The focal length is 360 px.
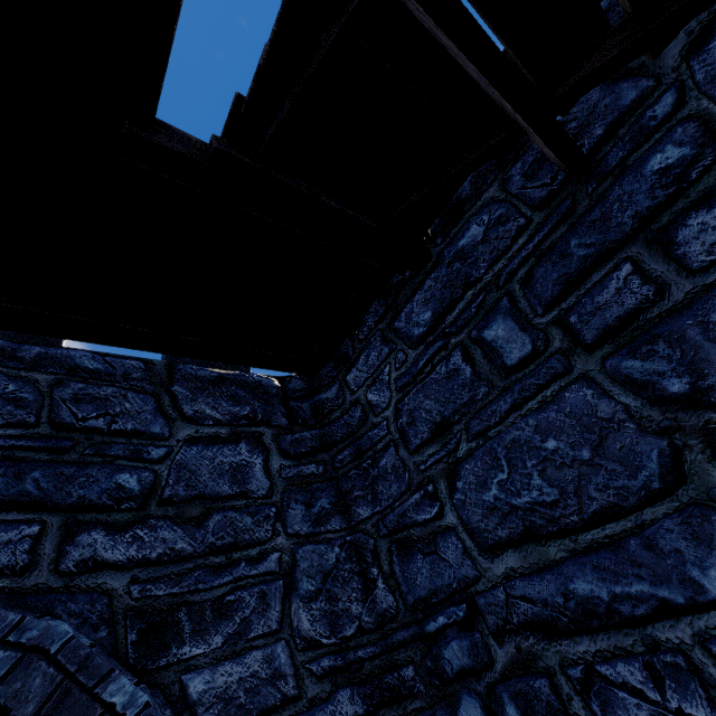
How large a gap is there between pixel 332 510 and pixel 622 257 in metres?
2.69

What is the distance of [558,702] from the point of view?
175cm

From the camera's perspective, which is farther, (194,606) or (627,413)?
(194,606)

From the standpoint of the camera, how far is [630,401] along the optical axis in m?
1.72

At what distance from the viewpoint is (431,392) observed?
106 inches

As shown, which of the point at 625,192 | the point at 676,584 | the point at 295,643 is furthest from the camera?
the point at 295,643

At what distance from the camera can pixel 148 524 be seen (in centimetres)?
231

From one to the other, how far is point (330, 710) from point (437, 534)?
1.21 meters

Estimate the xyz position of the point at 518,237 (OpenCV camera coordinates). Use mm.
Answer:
(1044, -782, 2328)

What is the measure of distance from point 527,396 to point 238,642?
7.46 ft

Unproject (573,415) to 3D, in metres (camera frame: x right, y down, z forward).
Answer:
(1.15, 0.31, 1.91)

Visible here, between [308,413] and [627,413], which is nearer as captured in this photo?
[627,413]

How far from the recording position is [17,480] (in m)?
2.10

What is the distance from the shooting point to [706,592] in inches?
56.1

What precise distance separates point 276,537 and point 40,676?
1370mm

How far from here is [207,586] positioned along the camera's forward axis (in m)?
2.26

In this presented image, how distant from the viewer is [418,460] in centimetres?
268

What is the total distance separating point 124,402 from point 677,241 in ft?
11.8

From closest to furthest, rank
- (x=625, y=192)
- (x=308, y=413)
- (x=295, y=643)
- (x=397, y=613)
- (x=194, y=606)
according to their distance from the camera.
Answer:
(x=625, y=192) < (x=194, y=606) < (x=295, y=643) < (x=397, y=613) < (x=308, y=413)

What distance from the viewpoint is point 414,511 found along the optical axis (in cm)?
264

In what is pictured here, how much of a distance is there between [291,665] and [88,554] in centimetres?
138

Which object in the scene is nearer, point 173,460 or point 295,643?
point 295,643

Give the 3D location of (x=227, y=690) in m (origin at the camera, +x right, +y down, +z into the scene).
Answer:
(-0.72, 1.85, 1.99)
